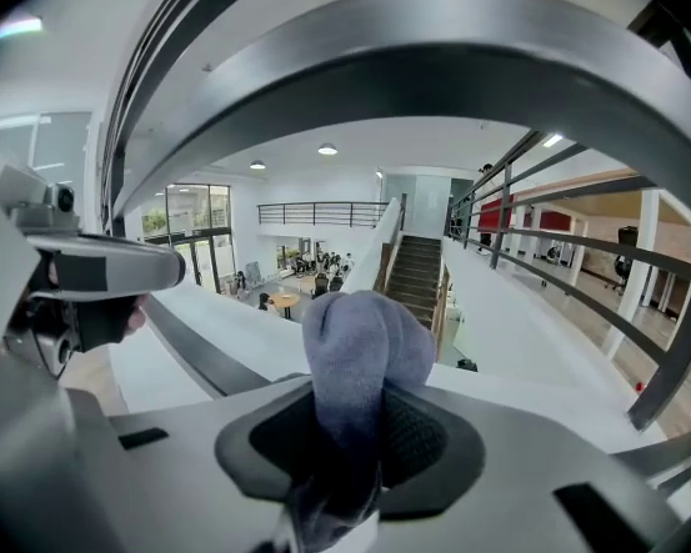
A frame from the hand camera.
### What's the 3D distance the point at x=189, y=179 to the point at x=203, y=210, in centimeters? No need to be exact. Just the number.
149

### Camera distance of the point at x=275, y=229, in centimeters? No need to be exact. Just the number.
856

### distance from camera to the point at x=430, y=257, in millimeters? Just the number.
5200

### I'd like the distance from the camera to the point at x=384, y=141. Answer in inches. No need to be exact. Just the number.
221

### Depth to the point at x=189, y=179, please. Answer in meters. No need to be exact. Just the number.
5.84

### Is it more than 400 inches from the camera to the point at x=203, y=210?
no

